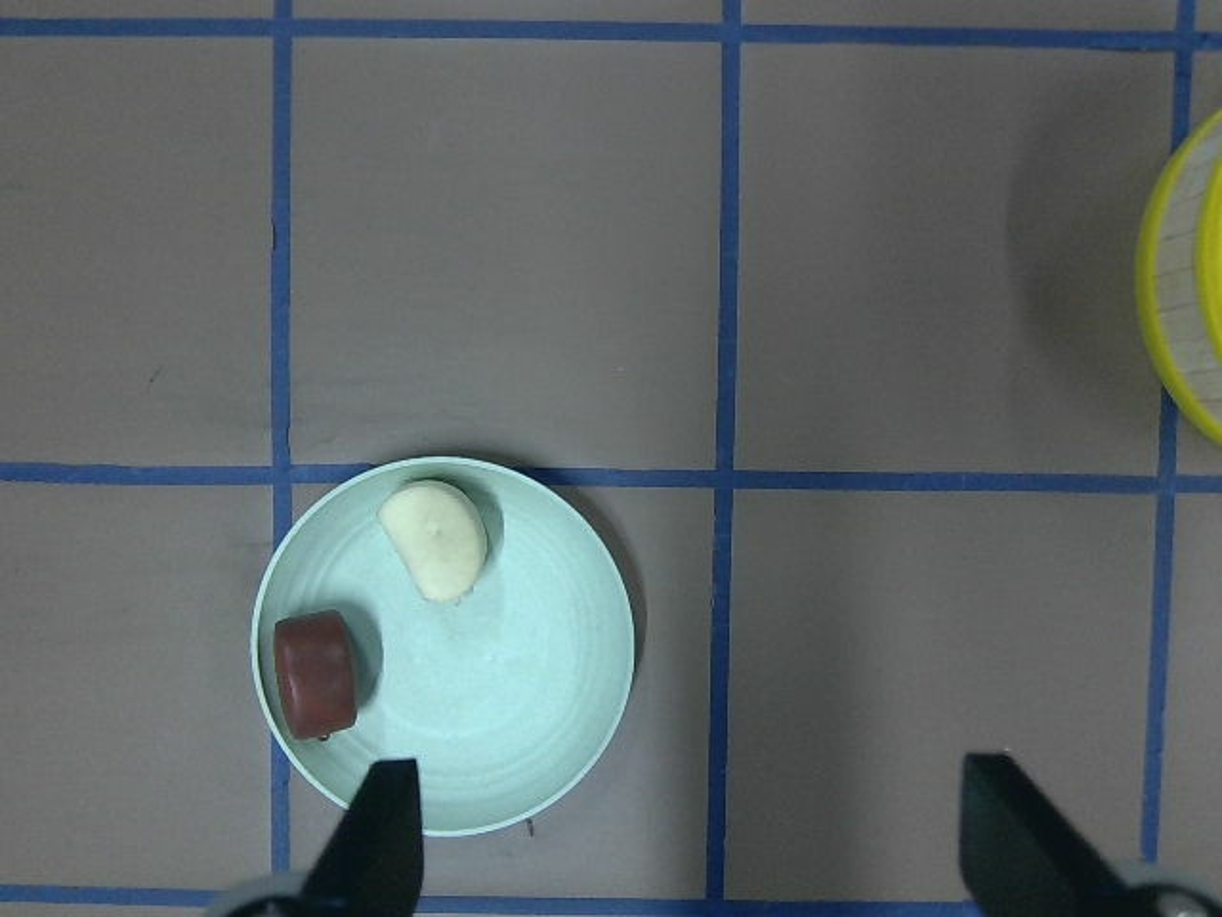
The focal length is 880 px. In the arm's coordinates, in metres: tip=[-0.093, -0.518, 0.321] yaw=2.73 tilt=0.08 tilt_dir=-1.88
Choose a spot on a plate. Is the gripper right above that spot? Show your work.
Plate: pixel (499, 686)
Going straight down, the gripper lands at: (644, 551)
Offset right in the picture ≈ -0.080 m
Offset up in the picture ≈ -0.073 m
Picture right, in the arm's axes = (cos(yaw), sin(yaw)) = (cos(2.73), sin(2.73)) = (-0.916, 0.400)
Picture up, in the arm's axes = (-sin(yaw), cos(yaw)) = (-0.400, -0.916)
Move = offset right · picture right + offset up · picture up = -0.080 · (-0.916, 0.400) + (-0.073) · (-0.400, -0.916) = (0.102, 0.035) m
Target = tip + move = (-0.093, -0.518) + (0.102, 0.035) = (0.009, -0.483) m
Distance to move = √(0.102² + 0.035²) = 0.108 m
Lined up (within 0.02 m)? 0.108 ≥ 0.02, so no
